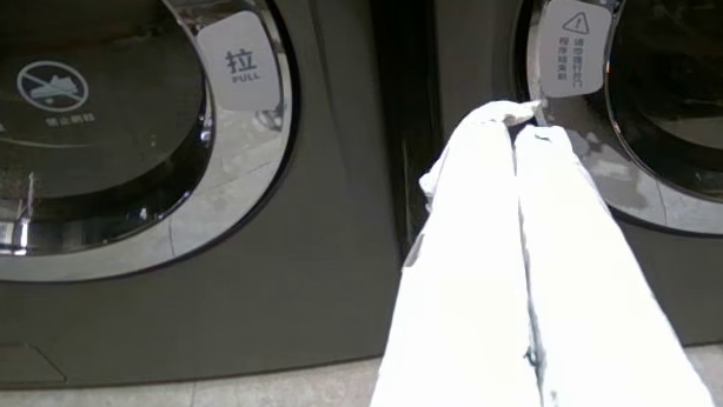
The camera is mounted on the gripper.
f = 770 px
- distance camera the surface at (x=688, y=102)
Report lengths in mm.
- 663 mm.
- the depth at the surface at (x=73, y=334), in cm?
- 97.3 cm.
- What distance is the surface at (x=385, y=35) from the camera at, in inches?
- 26.1 in.
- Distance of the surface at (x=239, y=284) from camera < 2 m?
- Yes.
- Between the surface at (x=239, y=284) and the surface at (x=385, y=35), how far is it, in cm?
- 37.0 cm.
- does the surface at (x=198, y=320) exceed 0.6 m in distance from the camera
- Yes.
